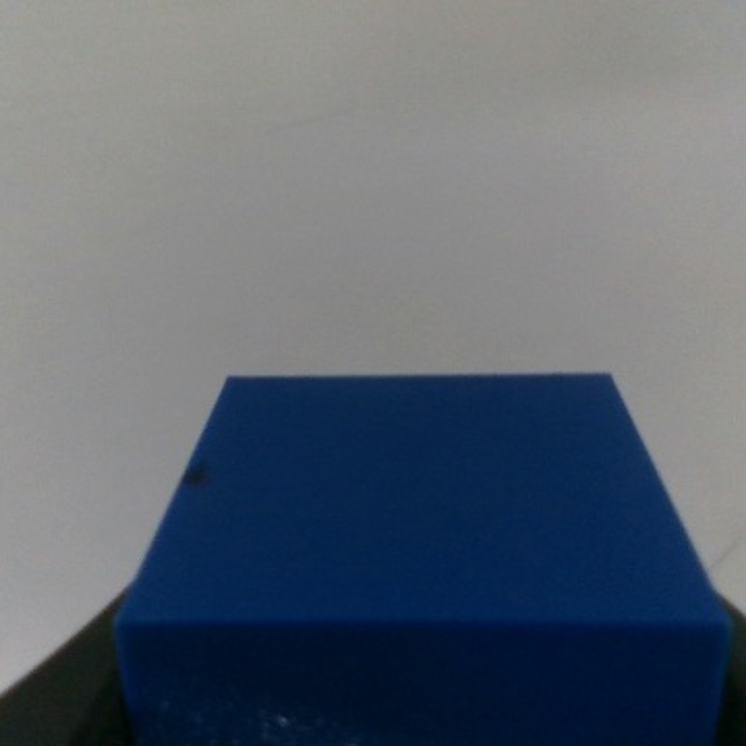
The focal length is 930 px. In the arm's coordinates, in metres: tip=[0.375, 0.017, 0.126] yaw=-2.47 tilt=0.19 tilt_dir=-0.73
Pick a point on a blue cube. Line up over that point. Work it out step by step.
Blue cube: pixel (425, 541)
Going straight down, the gripper lands at: (408, 630)
Error right in the image ≈ 0.002 m
Error up in the image ≈ 0.015 m
Image right, in the arm's axes = (cos(yaw), sin(yaw)) = (cos(-2.47), sin(-2.47)) = (-0.783, -0.622)
Image up, in the arm's axes = (-sin(yaw), cos(yaw)) = (0.622, -0.783)
Move = error right × image right + error up × image up = 0.002 × (-0.783, -0.622) + 0.015 × (0.622, -0.783) = (0.008, -0.013) m
Goal = tip + move = (0.375, 0.017) + (0.008, -0.013) = (0.383, 0.004) m
Distance to move = √(0.008² + (-0.013)²) = 0.015 m
Already lined up (within 0.02 m)? 0.015 < 0.02, so yes
